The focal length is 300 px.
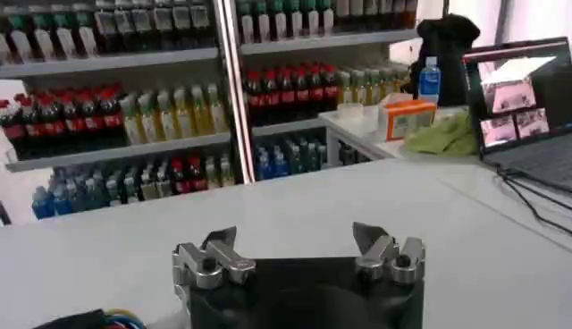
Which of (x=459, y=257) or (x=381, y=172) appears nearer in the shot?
(x=459, y=257)

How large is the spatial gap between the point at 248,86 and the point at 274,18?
311 mm

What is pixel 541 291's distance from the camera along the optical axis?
31.7 cm

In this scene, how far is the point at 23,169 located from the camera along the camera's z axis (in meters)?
1.18

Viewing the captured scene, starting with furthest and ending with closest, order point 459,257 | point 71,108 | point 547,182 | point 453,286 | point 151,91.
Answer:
point 151,91 > point 71,108 > point 547,182 > point 459,257 > point 453,286

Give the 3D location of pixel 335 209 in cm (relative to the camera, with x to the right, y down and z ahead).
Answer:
(8.0, 6.9, 51.6)

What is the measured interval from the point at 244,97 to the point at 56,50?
74.2 centimetres

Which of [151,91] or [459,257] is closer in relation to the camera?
[459,257]

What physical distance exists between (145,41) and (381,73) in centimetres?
107.4

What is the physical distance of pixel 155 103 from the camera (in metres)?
1.30

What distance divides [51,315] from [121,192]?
1103mm

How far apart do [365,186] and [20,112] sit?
137.0 centimetres

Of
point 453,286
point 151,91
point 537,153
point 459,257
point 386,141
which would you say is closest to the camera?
point 453,286

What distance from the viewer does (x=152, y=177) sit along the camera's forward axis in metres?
1.34

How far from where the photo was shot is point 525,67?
0.69 m

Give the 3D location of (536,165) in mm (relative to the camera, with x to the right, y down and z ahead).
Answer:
(489, -8, 578)

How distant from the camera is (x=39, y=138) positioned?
1.19 metres

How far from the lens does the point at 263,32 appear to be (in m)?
1.28

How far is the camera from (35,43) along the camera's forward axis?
43.94 inches

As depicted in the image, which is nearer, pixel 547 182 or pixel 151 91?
pixel 547 182

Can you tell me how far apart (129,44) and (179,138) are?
0.42 meters

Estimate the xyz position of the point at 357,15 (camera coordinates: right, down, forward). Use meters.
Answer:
(0.316, -0.712, 1.358)

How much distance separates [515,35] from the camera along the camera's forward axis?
2185 millimetres
